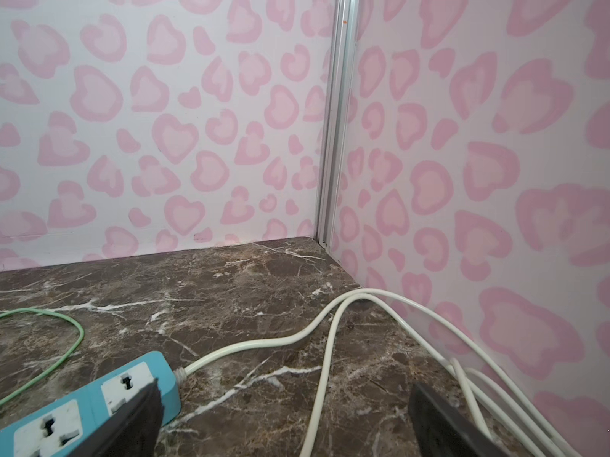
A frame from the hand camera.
Query: I need to know which of pixel column 442, row 154 and the blue power strip seen at column 80, row 415 is farther from the camera.
A: pixel column 442, row 154 B: the blue power strip seen at column 80, row 415
Result: A
Query: I need to know which of pixel column 81, row 371 and pixel column 148, row 305 is farther from the camera.
A: pixel column 148, row 305 B: pixel column 81, row 371
Result: A
Query: I need to know which of pixel column 453, row 385 and pixel column 466, row 175 is farther from the camera.
A: pixel column 466, row 175 B: pixel column 453, row 385
Result: A
Query: I need to know which of pixel column 275, row 250 and pixel column 459, row 283 is farther from the camera.
A: pixel column 459, row 283 B: pixel column 275, row 250
Result: B
Query: For the log: distance between the blue power strip seen at column 80, row 415 and pixel column 459, row 283?
A: 64.0 cm B: 40.7 cm
Result: B
Query: What's the straight distance from pixel column 148, row 305 over to pixel column 81, row 371?
A: 19.8 cm B: 9.9 cm
Result: B
